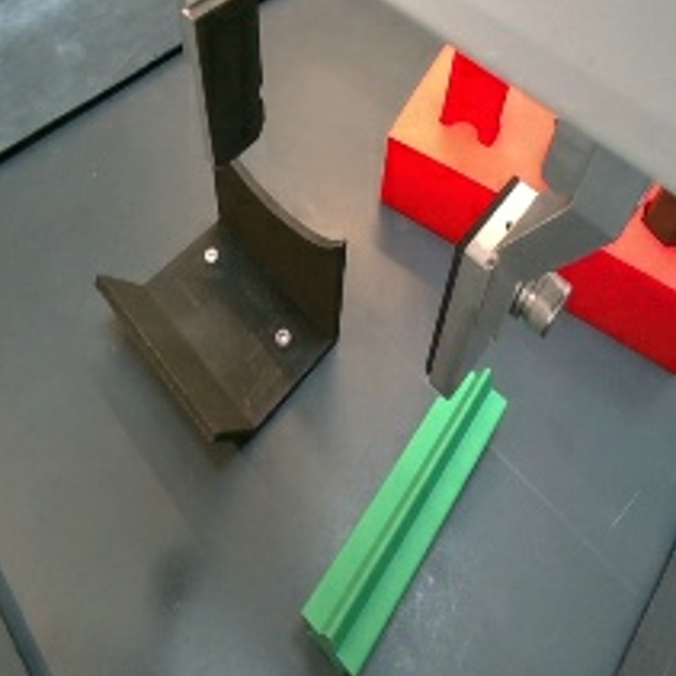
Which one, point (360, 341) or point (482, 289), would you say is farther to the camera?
point (360, 341)

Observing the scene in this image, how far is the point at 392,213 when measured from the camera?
40.1 cm

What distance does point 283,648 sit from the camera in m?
0.258

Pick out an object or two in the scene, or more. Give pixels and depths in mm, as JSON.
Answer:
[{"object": "dark L-shaped bracket", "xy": [229, 309], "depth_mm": 341}]

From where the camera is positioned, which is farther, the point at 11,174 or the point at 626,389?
the point at 11,174

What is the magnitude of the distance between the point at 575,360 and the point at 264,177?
0.841 feet

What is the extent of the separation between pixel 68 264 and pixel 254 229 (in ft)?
0.471

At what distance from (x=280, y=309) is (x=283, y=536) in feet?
0.383

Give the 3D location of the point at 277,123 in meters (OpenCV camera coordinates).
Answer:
(-0.055, -0.144, 0.442)

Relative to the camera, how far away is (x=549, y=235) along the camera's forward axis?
98 mm

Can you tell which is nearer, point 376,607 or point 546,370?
point 376,607

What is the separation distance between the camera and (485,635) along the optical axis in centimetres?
26.9

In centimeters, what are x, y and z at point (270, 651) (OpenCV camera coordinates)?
(-3.5, 12.2, 25.8)

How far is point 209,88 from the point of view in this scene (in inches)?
6.16

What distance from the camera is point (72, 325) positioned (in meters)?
0.335

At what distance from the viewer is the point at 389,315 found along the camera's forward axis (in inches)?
14.05

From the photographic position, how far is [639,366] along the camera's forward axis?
0.352 m

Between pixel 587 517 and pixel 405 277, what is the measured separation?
0.165 meters
